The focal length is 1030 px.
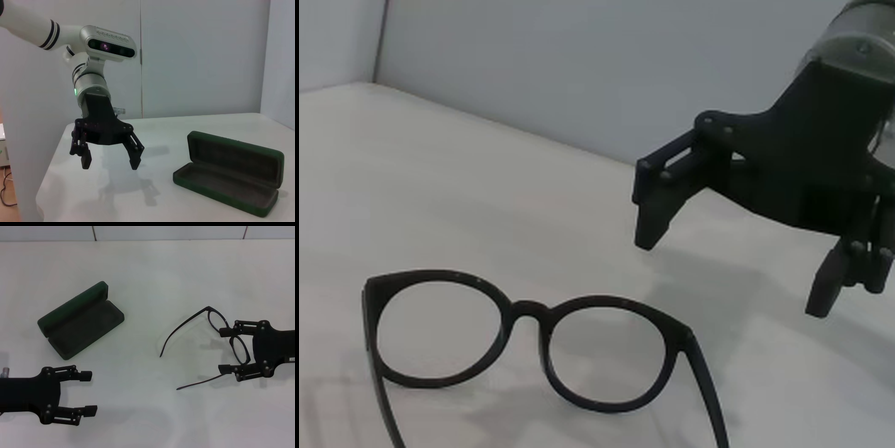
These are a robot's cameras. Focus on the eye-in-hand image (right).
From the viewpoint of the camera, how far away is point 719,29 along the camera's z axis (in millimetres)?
865

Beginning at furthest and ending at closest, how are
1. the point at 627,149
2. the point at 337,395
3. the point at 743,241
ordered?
1. the point at 627,149
2. the point at 743,241
3. the point at 337,395

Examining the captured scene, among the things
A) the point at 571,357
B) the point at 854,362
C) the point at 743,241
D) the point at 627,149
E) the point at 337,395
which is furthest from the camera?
the point at 627,149

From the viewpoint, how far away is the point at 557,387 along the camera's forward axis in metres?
0.48

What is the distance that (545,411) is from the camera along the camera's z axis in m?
0.46

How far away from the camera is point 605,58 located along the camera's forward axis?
2.941 feet

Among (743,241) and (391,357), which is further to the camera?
(743,241)

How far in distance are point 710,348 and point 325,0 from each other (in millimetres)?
465

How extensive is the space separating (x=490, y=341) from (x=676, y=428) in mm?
105

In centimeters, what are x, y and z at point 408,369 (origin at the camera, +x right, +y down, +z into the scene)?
(-8.5, 6.6, 46.6)

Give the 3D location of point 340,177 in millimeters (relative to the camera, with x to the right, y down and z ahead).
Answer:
(-170, -31, 691)

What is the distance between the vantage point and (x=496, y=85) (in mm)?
931

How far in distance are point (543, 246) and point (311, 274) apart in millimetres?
169

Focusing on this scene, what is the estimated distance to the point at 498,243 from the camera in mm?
646

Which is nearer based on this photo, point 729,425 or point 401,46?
point 729,425

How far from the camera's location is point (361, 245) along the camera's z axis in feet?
1.93

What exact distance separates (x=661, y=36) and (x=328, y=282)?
1.437 feet

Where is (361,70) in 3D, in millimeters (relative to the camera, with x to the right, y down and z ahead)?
(-211, -137, 941)

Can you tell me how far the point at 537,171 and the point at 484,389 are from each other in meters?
0.37

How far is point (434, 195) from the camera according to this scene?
70.0 cm

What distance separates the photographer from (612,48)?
0.89 m

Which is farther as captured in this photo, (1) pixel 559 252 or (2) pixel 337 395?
(1) pixel 559 252

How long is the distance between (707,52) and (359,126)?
291 mm
